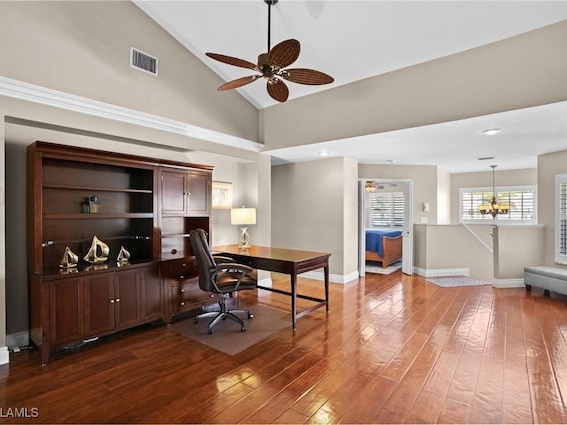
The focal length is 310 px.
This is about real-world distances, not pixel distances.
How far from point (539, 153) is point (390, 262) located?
3655mm

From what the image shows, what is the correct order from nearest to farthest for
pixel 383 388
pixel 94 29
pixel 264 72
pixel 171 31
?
pixel 383 388 < pixel 264 72 < pixel 94 29 < pixel 171 31

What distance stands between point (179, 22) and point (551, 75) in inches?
167

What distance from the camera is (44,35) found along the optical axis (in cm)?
319

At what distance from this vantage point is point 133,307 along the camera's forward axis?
137 inches

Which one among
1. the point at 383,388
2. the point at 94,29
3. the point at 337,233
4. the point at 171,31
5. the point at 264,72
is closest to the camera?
the point at 383,388

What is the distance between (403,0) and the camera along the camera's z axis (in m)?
3.13

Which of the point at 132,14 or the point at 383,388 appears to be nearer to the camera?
the point at 383,388

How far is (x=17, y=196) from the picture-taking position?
3.18 meters

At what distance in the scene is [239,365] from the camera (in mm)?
2799

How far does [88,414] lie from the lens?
215cm

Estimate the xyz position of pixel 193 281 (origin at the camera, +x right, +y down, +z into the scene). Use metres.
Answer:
(-1.17, 0.90, 4.09)

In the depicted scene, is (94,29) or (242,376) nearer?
(242,376)

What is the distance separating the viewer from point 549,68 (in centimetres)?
309

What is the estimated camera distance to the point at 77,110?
3.41 meters

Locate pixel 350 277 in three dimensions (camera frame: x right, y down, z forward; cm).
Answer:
(134, 129, 616)

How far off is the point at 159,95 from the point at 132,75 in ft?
1.24

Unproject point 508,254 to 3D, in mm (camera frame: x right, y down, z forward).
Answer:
(4093, 771, 5610)

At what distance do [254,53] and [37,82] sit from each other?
2.50 metres

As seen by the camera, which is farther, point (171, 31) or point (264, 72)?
point (171, 31)

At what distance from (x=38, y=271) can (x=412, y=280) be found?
595cm

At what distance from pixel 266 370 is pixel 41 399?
1662mm

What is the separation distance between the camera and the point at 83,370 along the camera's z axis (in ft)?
9.02
